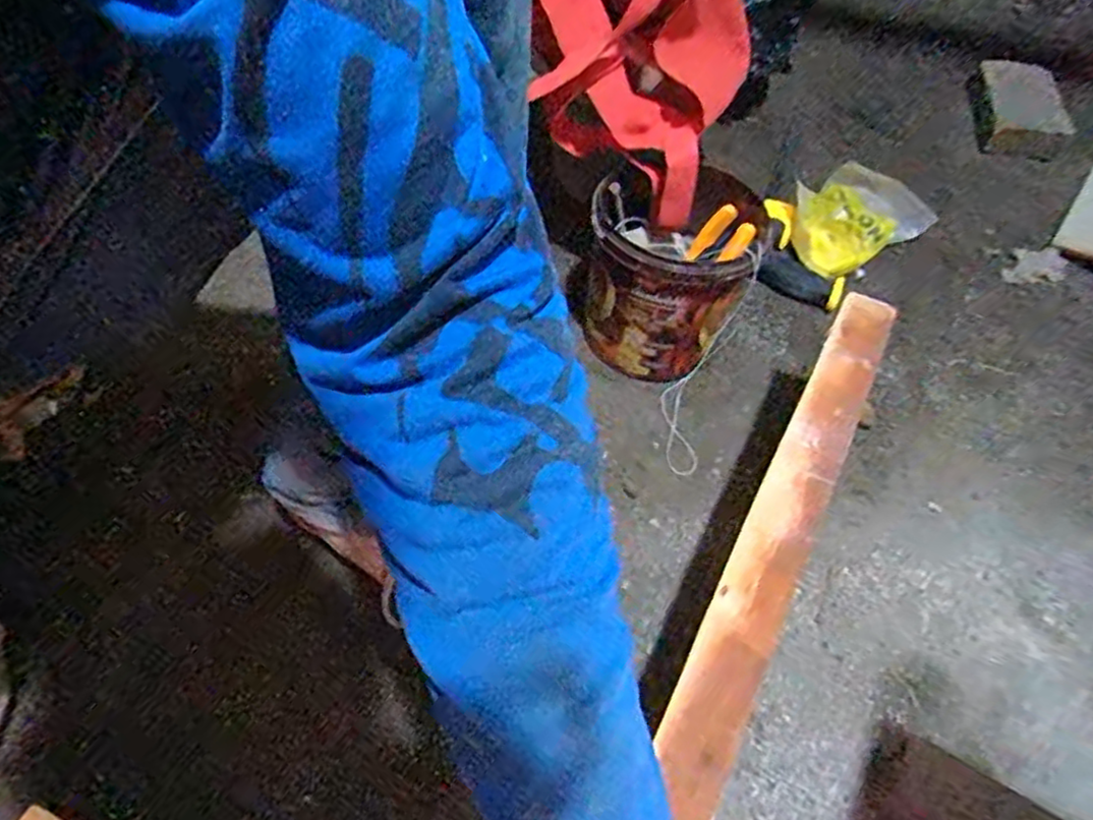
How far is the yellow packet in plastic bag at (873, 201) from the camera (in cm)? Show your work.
Edges: (795, 254), (913, 192)
Physical size ≈ 16.0 cm
Size in the image = √((913 − 795)² + (254 − 192)²) = 133 px
Focal length ≈ 710 px
Distance from the camera = focal length × physical size / size in the image = 710 × 16.0 / 133 = 85.4 cm
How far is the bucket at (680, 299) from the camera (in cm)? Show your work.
Edges: (635, 168), (636, 380)
Physical size ≈ 21.3 cm
Size in the image = √((636 − 635)² + (380 − 168)²) = 212 px
Distance from the camera = focal length × physical size / size in the image = 710 × 21.3 / 212 = 71.3 cm
